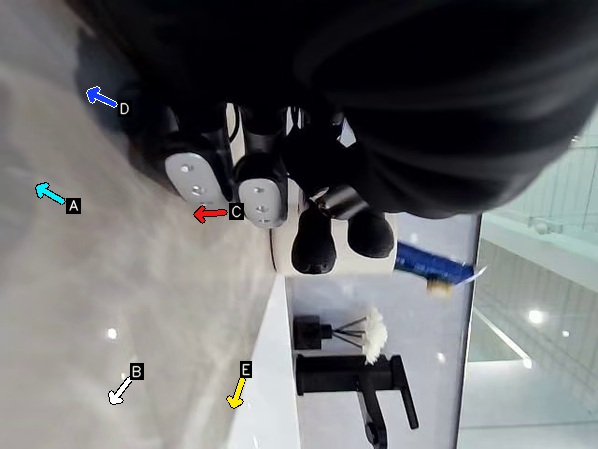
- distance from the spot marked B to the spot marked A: 5.1 cm.
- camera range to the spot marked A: 4.9 cm.
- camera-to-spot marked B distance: 6.6 cm.
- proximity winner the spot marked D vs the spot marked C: The spot marked D.
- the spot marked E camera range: 14.7 cm.
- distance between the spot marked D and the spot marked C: 5.3 cm.
